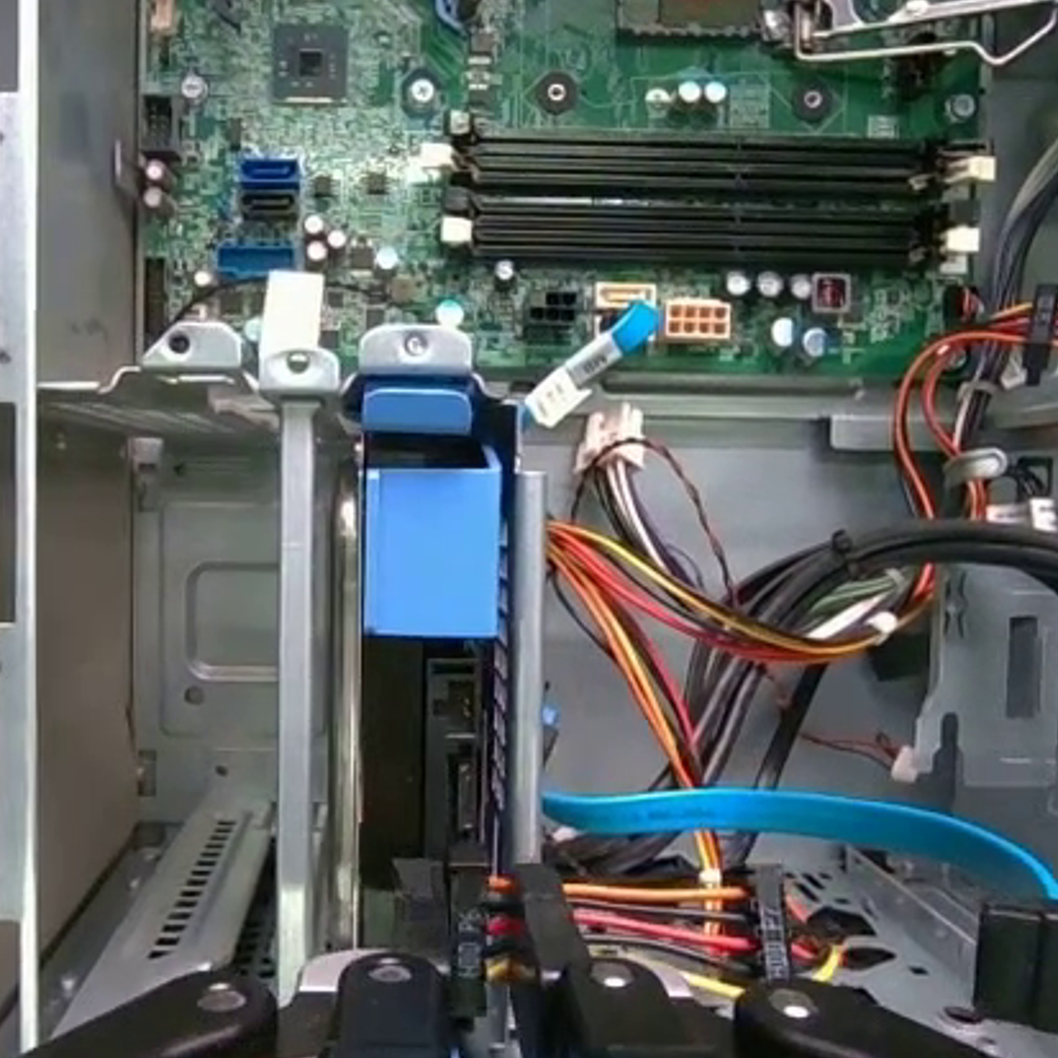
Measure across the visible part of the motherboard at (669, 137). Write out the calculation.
True size ≈ 23.9 cm
Opposite edges: (142, 134), (975, 140)
Apparent size = √((975 - 142)² + (140 - 134)²) = 833 px
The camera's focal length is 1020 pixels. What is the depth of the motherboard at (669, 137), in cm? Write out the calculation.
Distance = focal length × true size / apparent size = 1020 × 23.9 / 833 = 29.3 cm
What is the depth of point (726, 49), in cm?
29.1
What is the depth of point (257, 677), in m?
0.310
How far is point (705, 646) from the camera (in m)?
0.262
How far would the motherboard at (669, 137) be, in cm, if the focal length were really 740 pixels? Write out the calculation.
Distance = focal length × true size / apparent size = 740 × 23.9 / 833 = 21.2 cm
